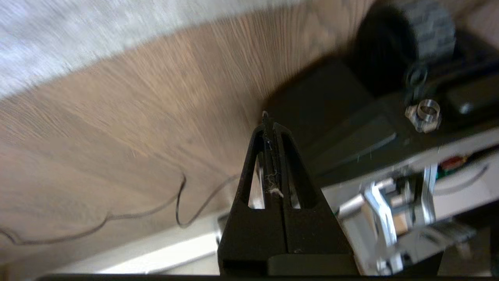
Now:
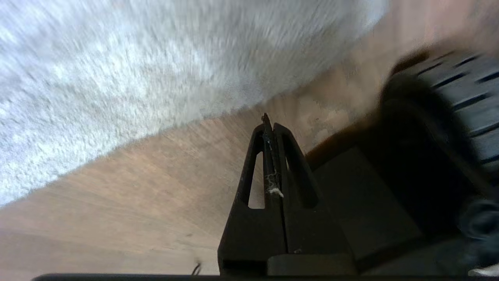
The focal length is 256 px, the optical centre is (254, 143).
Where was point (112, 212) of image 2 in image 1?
[140, 102]
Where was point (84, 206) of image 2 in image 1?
[121, 89]
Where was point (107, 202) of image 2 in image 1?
[140, 89]
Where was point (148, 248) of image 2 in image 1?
[154, 150]
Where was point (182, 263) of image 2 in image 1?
[173, 175]
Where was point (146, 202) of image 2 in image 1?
[170, 96]
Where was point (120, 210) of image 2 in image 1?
[147, 101]
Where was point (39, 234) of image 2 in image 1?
[74, 114]
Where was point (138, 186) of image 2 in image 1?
[170, 77]
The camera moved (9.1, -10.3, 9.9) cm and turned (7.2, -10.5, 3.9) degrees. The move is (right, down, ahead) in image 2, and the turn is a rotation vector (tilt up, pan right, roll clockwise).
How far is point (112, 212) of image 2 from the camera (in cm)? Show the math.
Same point in image 1: (140, 102)
Lens distortion: small
With the camera's turn undone = (140, 102) rotated by (-7.2, 10.5, -3.9) degrees = (192, 142)
Shift in x = 192 - 112 = 80 px
Pixels from centre = 192 - 254 = -62 px
Depth = (focal length * move right - pixels from centre * move ahead) / shift = (256 * 9.1 - (-62) * 9.9) / 80 = (2329.6 - (-613.8)) / 80 = 2943.4 / 80 = 36.8 cm
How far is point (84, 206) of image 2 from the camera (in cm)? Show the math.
Same point in image 1: (121, 89)
Lens distortion: small
With the camera's turn undone = (121, 89) rotated by (-7.2, 10.5, -3.9) degrees = (176, 131)
Shift in x = 176 - 84 = 92 px
Pixels from centre = 176 - 254 = -78 px
Depth = (focal length * move right - pixels from centre * move ahead) / shift = (256 * 9.1 - (-78) * 9.9) / 92 = (2329.6 - (-772.2)) / 92 = 3101.8 / 92 = 33.7 cm
